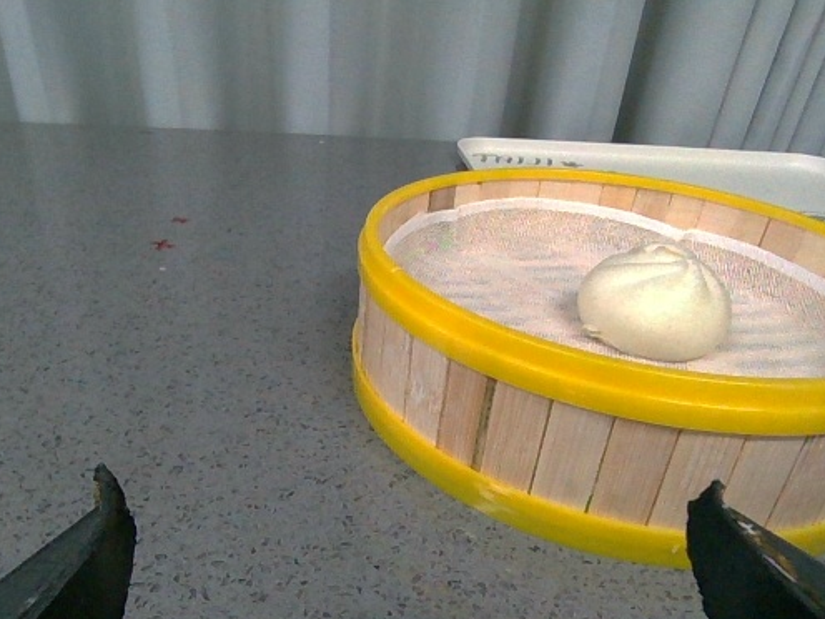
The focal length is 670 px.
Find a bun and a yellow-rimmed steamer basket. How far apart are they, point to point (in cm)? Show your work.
Bun: pixel (652, 303), depth ~ 24.9 cm
Yellow-rimmed steamer basket: pixel (546, 445), depth ~ 19.9 cm
Offset in the image plane ~ 7.4 cm
Depth offset = 24.9 - 19.9 = 5.0 cm
Straight-line distance = sqrt(offset in the image plane**2 + depth offset**2) = sqrt(7.4**2 + 5.0**2) = 8.9 cm
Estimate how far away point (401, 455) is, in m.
0.24
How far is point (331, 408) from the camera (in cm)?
27.1
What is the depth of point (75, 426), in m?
0.25
